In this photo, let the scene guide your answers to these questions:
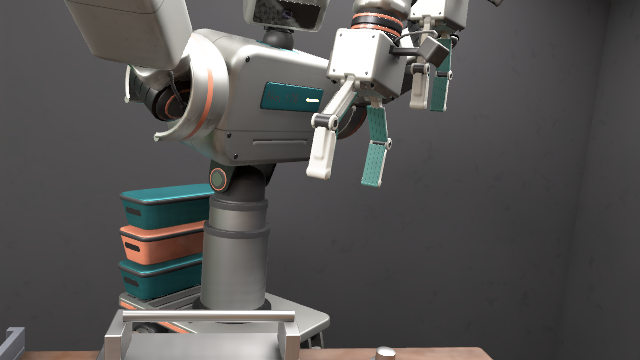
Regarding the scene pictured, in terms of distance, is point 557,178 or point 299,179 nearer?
point 299,179

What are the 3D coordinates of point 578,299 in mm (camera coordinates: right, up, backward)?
(1102, -509, -2164)

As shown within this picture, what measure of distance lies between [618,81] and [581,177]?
418 millimetres

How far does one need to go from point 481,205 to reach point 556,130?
1.460 feet

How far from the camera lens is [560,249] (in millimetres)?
2212

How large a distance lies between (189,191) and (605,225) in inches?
64.99

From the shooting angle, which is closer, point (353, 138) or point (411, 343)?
point (353, 138)

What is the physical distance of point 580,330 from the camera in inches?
84.32

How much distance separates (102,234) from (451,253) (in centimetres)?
137.1

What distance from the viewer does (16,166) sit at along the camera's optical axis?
5.761 feet

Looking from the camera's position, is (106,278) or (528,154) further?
(528,154)

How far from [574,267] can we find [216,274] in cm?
168.7

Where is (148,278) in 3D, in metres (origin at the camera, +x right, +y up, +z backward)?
(-0.422, -0.242, -1.248)

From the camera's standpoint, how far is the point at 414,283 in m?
2.108

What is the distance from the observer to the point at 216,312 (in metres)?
0.668

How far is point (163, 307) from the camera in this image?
124.3cm

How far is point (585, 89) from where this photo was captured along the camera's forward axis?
2.114 m

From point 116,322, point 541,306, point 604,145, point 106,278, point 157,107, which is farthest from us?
point 541,306

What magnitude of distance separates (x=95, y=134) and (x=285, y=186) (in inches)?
27.62

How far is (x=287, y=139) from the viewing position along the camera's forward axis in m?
1.170

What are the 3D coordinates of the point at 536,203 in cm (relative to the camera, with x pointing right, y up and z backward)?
(91.9, -10.0, -215.5)

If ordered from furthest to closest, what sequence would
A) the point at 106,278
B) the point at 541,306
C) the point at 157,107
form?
the point at 541,306 > the point at 106,278 > the point at 157,107

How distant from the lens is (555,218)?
7.165ft
